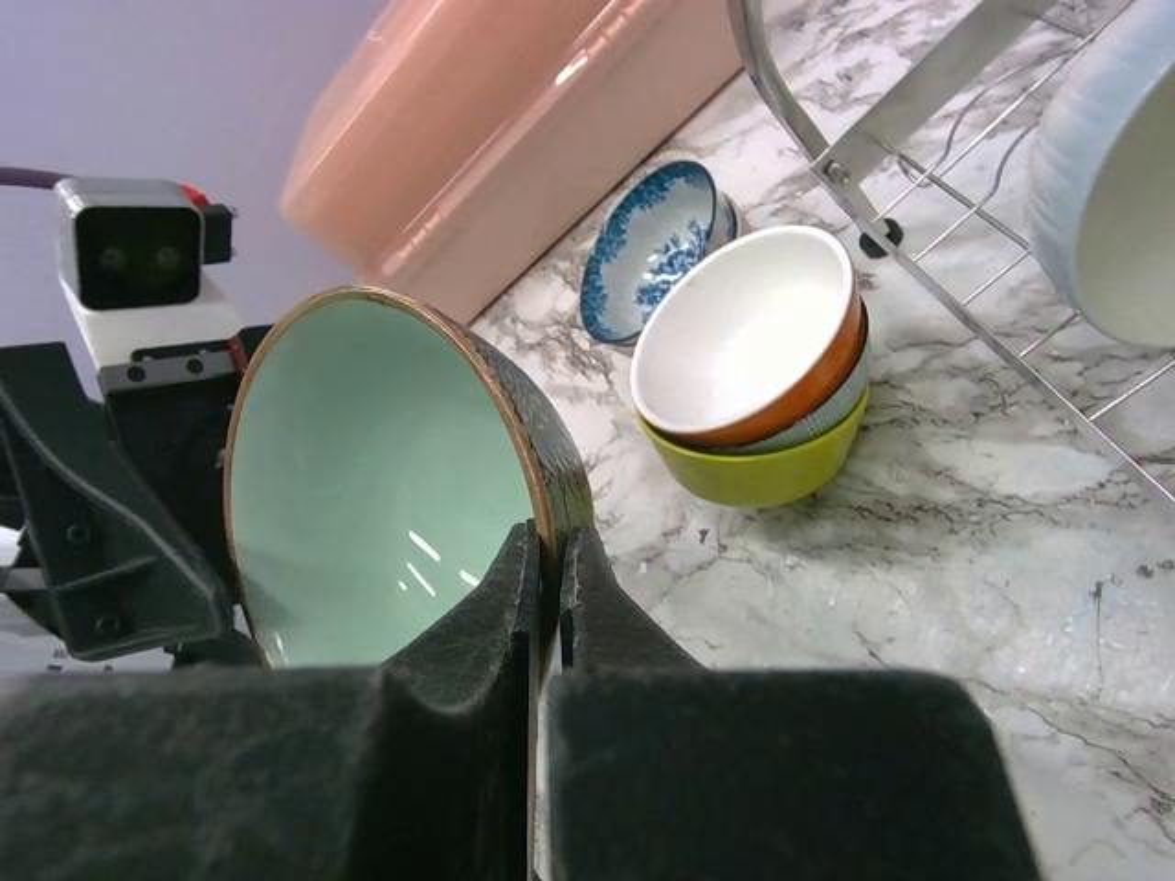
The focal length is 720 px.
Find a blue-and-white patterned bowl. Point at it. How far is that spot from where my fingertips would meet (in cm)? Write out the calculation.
Where the fingertips would meet: pixel (564, 540), depth ≈ 14.9 cm
Blue-and-white patterned bowl: pixel (674, 219), depth ≈ 46.8 cm
Forward = object depth − fingertip depth = 46.8 − 14.9 = 31.9 cm
Right of the fingertips ≈ 5.9 cm
Down from the fingertips ≈ -16.7 cm
Distance = √(forward² + right² + down²) = √(31.9² + 5.9² + (-16.7)²) = 36.5 cm
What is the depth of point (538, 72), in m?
0.559
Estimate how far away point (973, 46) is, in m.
0.339
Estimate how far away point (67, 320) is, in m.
0.665
